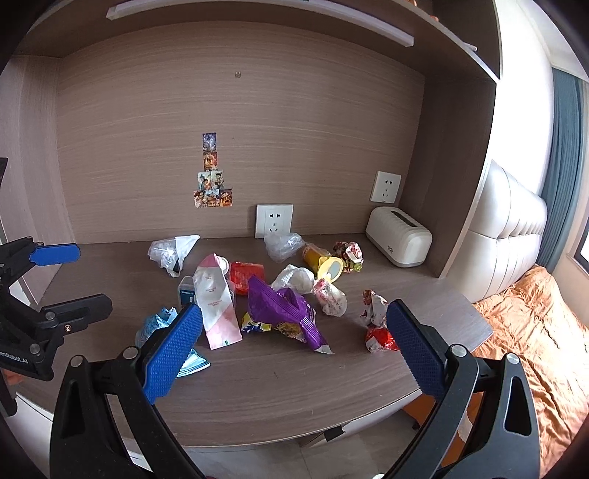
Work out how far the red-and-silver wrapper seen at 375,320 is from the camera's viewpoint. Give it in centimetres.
Approximately 28.6 cm.

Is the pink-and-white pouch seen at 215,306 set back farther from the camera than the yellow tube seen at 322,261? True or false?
false

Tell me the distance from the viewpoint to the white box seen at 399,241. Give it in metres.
Somewhere near 0.481 m.

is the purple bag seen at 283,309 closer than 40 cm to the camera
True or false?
true

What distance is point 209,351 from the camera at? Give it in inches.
I'd estimate 10.5 in.

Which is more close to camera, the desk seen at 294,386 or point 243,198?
That would be the desk seen at 294,386.

